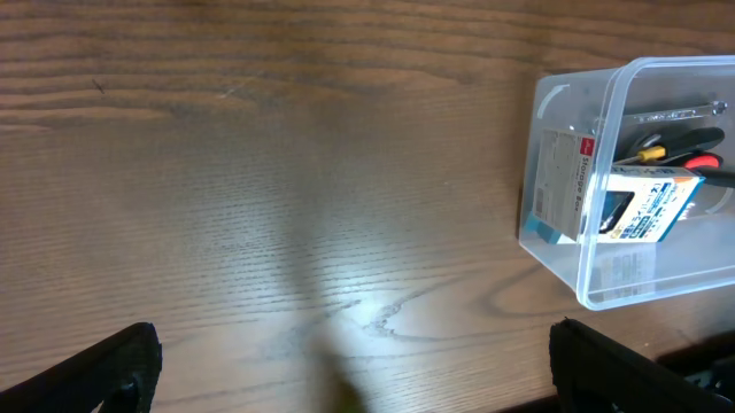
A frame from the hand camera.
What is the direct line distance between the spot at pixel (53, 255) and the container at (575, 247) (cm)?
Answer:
Looks like 38.8 centimeters.
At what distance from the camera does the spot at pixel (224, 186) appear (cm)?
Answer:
28.7 centimeters, roughly.
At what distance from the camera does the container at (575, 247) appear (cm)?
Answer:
Somewhere near 27.8 centimeters.
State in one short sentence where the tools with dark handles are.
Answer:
The dark-handled tools are in the clear plastic bin.
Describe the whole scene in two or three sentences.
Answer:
A brown wood-grain surface fills most of the view and is largely empty. At the right is a clear plastic bin holding small boxes and some hand tools. Two black gripper fingers show at the lower left and lower right.
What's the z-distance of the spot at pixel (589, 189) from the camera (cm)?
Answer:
Around 25.9 centimeters.
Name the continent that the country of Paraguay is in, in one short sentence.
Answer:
Paraguay is in South America.
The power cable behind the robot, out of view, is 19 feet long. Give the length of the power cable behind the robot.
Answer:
19 feet
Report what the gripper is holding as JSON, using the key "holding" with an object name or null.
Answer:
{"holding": null}
